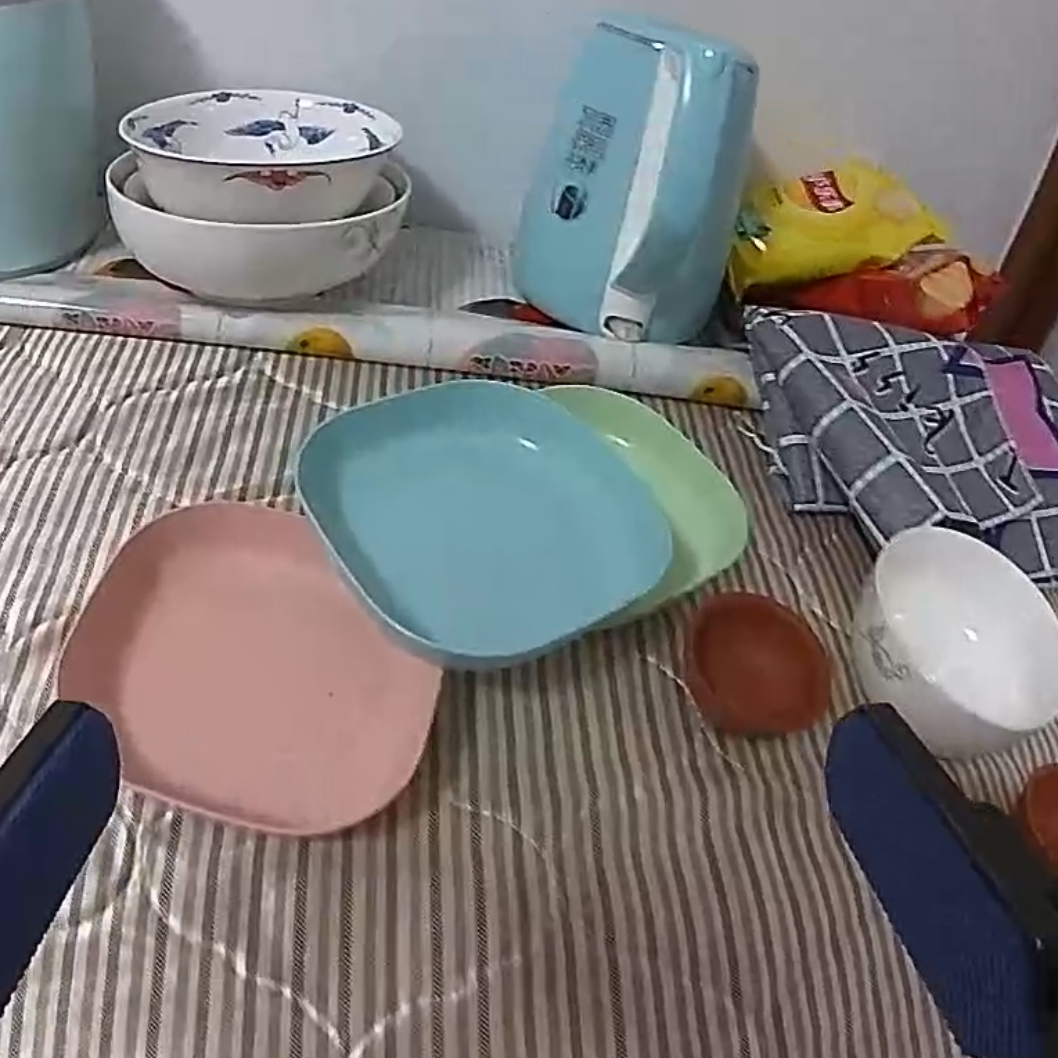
Moving sideways, through which edge could the checked cloth located at x=934, y=434 leave the frame after the shorter trip: left or right? Return JSON.
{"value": "right"}

Taking min over x of the image's centre point and the pink plate located at x=248, y=669, which would be picked, the centre or the object? Return JSON.
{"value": "the object"}

Scanning sideways across the image, starting from which edge, right or left, would the white bowl located at x=961, y=641 turn up later? Return JSON.
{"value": "left"}

